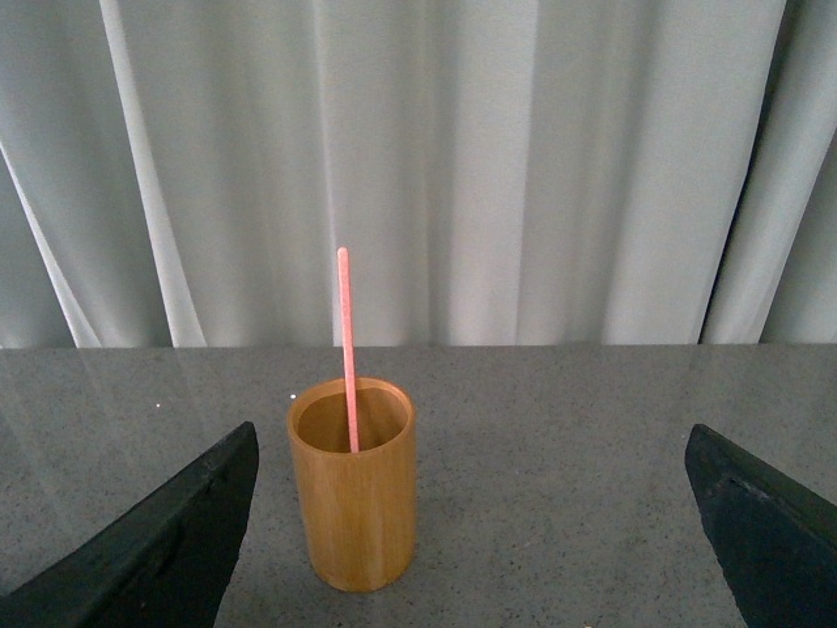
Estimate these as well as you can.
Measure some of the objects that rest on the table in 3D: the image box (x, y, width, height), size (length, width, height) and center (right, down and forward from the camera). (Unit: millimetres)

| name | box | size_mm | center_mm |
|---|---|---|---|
| brown wooden cup | [288, 377, 128, 214] | [79, 79, 131] | [-43, 124, 369] |

